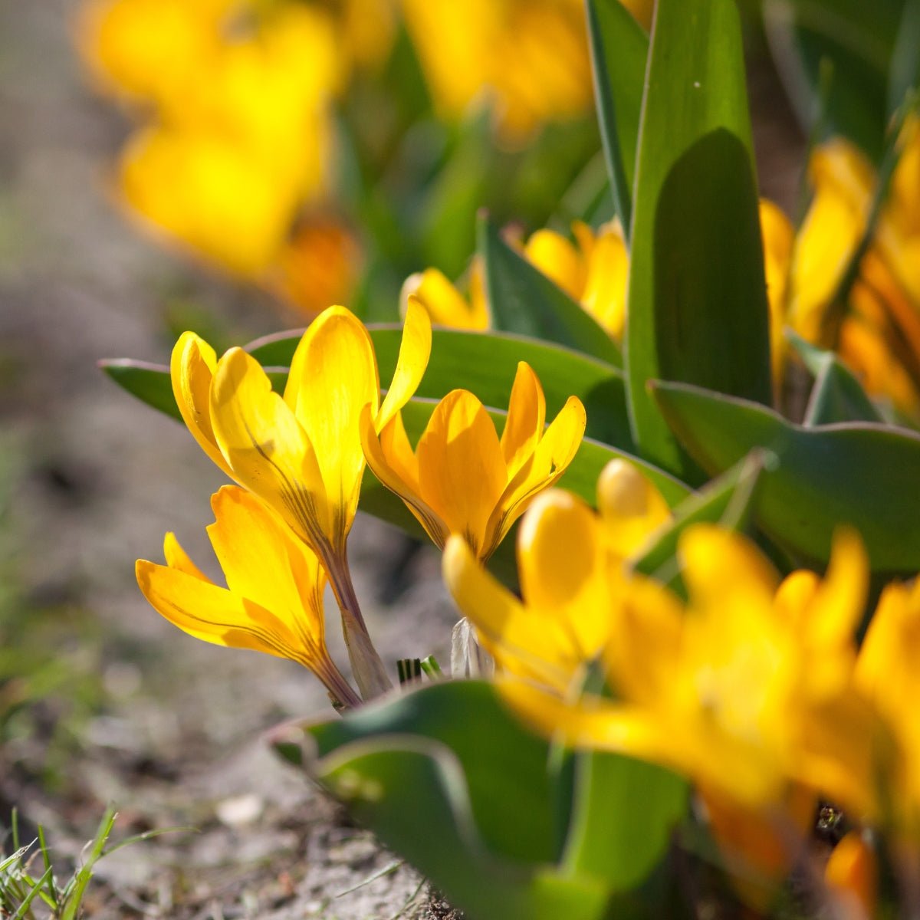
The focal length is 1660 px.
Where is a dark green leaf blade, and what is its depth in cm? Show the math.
Location: (537, 300)
Edge pixels: (478, 248), (620, 365)
Size in pixels = sqrt((620 - 478)^2 + (365 - 248)^2) = 184 px
Real size: about 3.9 cm
Depth = focal length * real size / size in pixels = 1660 * 3.9 / 184 = 35.2 cm
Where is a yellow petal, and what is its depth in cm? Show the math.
Location: (334, 405)
Edge pixels: (330, 307), (340, 547)
Size in pixels = sqrt((340 - 330)^2 + (547 - 307)^2) = 240 px
Real size: about 4.0 cm
Depth = focal length * real size / size in pixels = 1660 * 4.0 / 240 = 27.7 cm
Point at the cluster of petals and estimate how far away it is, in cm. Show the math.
Location: (475, 460)
Edge pixels: (383, 484), (583, 431)
Size in pixels = sqrt((583 - 383)^2 + (484 - 431)^2) = 207 px
Real size: about 3.4 cm
Depth = focal length * real size / size in pixels = 1660 * 3.4 / 207 = 27.3 cm
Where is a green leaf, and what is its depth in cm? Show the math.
Location: (495, 371)
Edge pixels: (247, 346), (625, 395)
Size in pixels = sqrt((625 - 247)^2 + (395 - 346)^2) = 381 px
Real size: about 7.4 cm
Depth = focal length * real size / size in pixels = 1660 * 7.4 / 381 = 32.2 cm
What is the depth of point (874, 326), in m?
0.367
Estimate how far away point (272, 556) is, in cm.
27.4
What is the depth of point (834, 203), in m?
0.352
